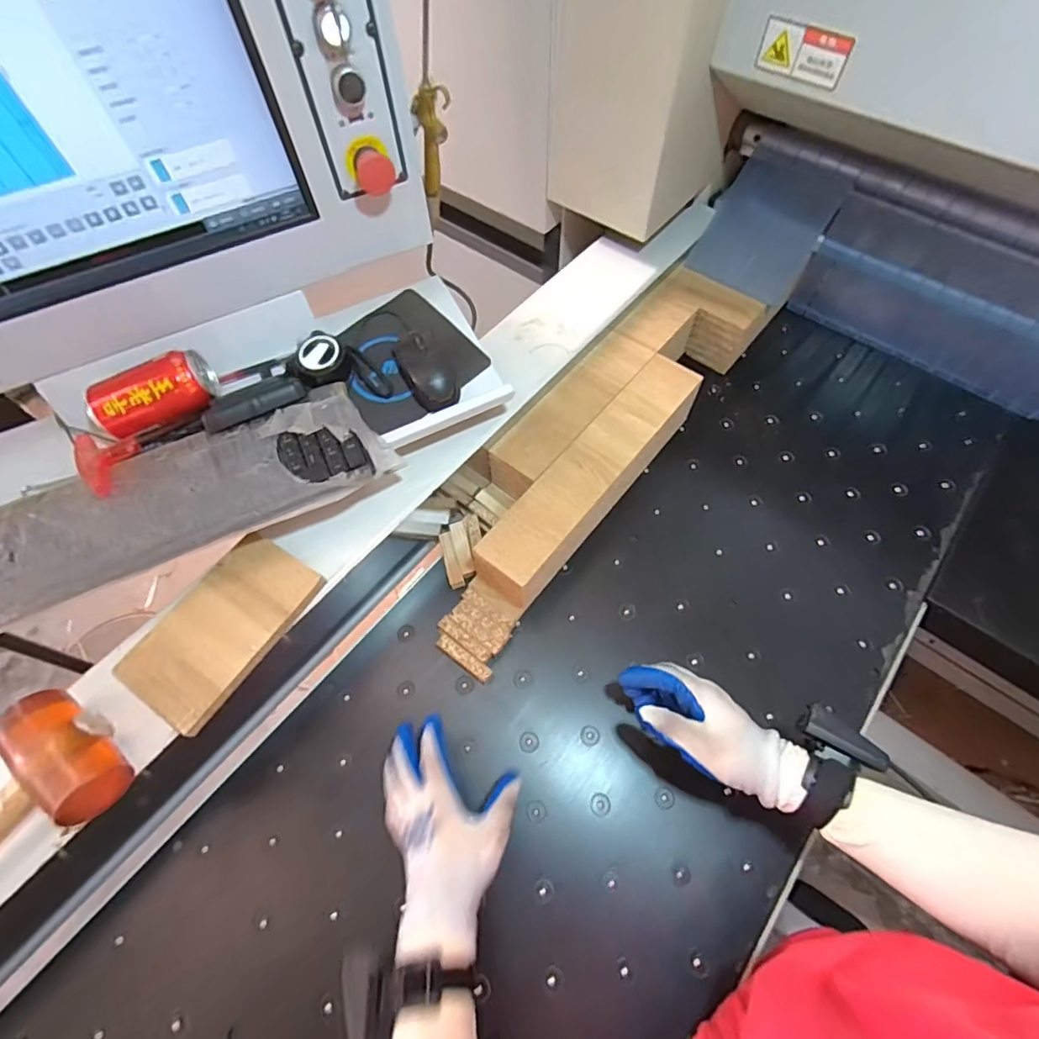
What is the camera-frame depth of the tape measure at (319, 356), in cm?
60.6
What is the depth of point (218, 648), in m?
0.522
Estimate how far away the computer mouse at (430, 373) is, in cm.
61.9
